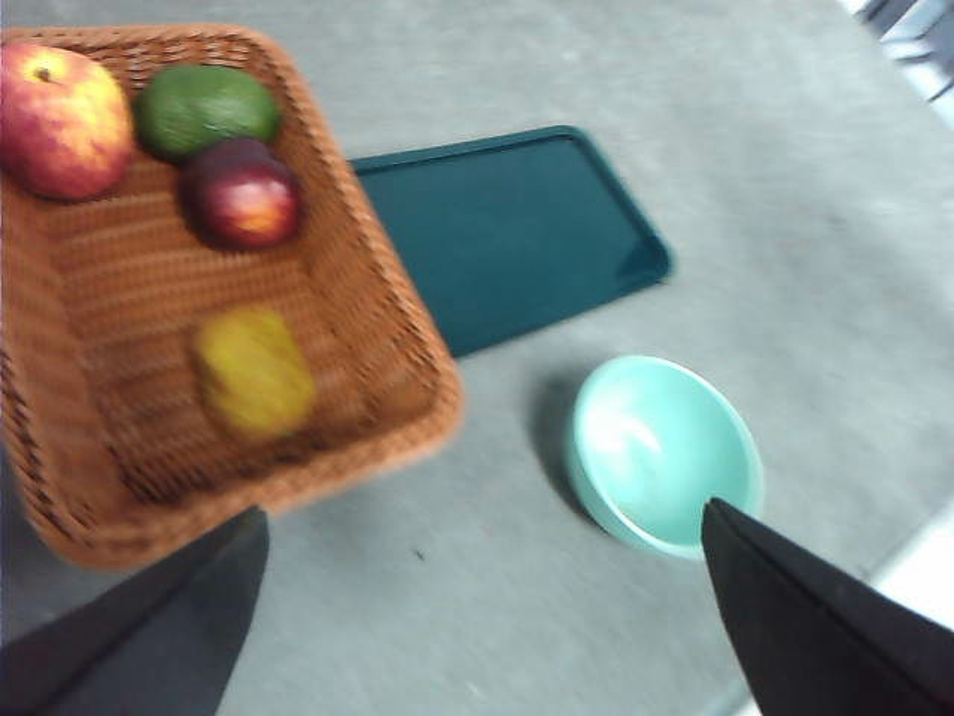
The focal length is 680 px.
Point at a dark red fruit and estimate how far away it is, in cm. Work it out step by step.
Location: (242, 194)
Opposite edges: (212, 230), (279, 163)
Size in the image = sqrt((279 - 212)^2 + (230 - 163)^2) = 95 px
Physical size ≈ 5.2 cm
Depth = focal length * physical size / size in the image = 680 * 5.2 / 95 = 37.2 cm
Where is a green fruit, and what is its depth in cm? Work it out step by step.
Location: (206, 109)
Opposite edges: (136, 123), (268, 92)
Size in the image = sqrt((268 - 136)^2 + (123 - 92)^2) = 136 px
Physical size ≈ 7.6 cm
Depth = focal length * physical size / size in the image = 680 * 7.6 / 136 = 38.0 cm
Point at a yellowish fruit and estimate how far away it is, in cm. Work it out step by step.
Location: (254, 370)
Opposite edges: (233, 311), (275, 437)
Size in the image = sqrt((275 - 233)^2 + (437 - 311)^2) = 133 px
Physical size ≈ 6.6 cm
Depth = focal length * physical size / size in the image = 680 * 6.6 / 133 = 33.7 cm
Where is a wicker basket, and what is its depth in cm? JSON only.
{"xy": [389, 321], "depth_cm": 37.7}
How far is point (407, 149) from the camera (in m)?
0.509
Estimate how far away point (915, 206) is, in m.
0.743
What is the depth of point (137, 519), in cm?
29.6
